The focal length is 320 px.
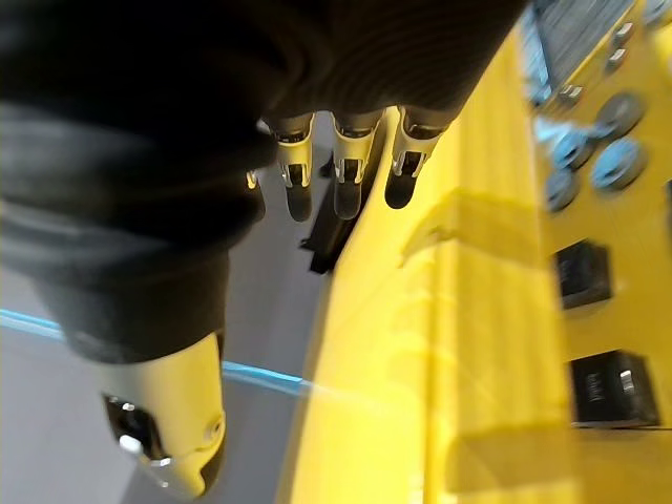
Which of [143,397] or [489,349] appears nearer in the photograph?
[143,397]

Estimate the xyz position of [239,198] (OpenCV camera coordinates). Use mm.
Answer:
(-19, -14, 70)

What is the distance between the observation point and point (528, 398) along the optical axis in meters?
0.14

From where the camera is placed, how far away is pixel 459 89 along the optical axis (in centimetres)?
7.6

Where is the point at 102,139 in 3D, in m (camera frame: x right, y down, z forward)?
(-0.036, -0.020, 0.051)

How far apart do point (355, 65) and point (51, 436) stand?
1.01 metres

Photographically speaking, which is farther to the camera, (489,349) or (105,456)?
(105,456)

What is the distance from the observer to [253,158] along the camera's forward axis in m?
0.06

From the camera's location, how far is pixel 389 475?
159mm

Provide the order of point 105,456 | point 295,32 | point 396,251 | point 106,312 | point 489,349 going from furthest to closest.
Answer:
1. point 105,456
2. point 396,251
3. point 489,349
4. point 106,312
5. point 295,32

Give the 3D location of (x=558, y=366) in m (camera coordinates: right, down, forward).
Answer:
(0.110, 0.048, 0.149)

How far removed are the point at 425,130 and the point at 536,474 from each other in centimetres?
14.2

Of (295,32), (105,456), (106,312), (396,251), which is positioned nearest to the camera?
(295,32)

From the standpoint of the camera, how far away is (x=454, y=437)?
0.13m

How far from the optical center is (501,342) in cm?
15.2

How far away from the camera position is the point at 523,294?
0.541 feet

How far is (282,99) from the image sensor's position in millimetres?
70

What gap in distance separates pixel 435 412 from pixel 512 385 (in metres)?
0.04

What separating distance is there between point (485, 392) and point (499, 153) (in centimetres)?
14.9

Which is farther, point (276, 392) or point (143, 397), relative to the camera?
point (276, 392)

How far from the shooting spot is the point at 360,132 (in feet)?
0.43

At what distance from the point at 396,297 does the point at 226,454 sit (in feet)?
2.43

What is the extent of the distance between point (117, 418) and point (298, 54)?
10.1 cm
